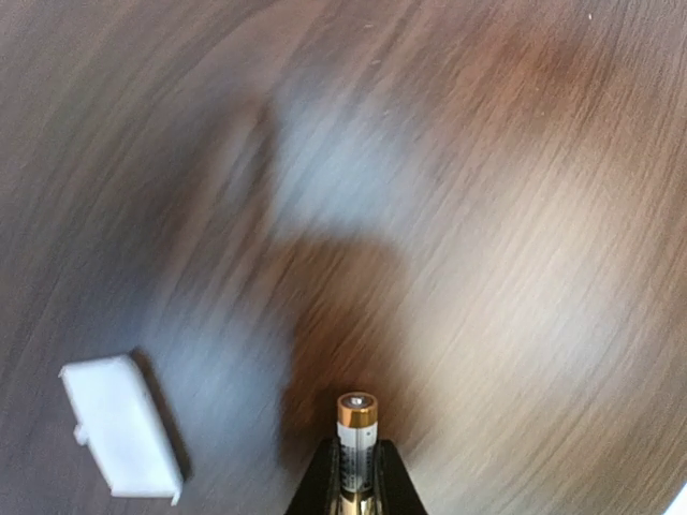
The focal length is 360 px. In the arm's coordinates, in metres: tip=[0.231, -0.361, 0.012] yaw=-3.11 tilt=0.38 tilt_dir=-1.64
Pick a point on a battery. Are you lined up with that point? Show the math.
Battery: pixel (356, 428)
Going straight down, the gripper lands at: (356, 455)
Gap right in the image ~ -0.001 m
Gap up in the image ~ 0.014 m
Image right, in the arm's axes = (cos(yaw), sin(yaw)) = (cos(-3.11), sin(-3.11)) = (-1.000, -0.032)
Image up, in the arm's axes = (-sin(yaw), cos(yaw)) = (0.032, -1.000)
Move = gap right * image right + gap up * image up = -0.001 * (-1.000, -0.032) + 0.014 * (0.032, -1.000) = (0.001, -0.014) m
Goal = tip + move = (0.231, -0.361) + (0.001, -0.014) = (0.232, -0.375) m
Distance to move = sqrt(0.001**2 + (-0.014)**2) = 0.014 m
Lined up (within 0.02 m)? 0.014 < 0.02, so yes
